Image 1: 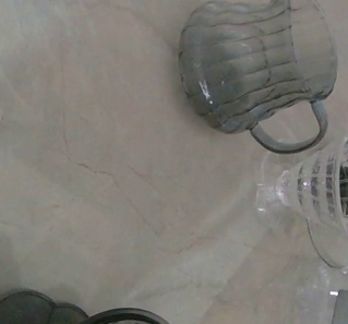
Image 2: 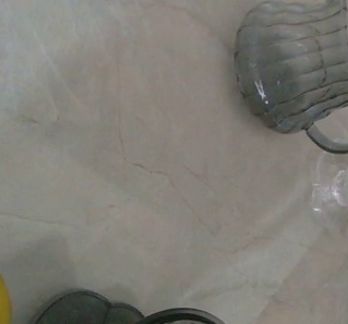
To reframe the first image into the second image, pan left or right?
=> Left.
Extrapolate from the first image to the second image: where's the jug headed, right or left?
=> Right.
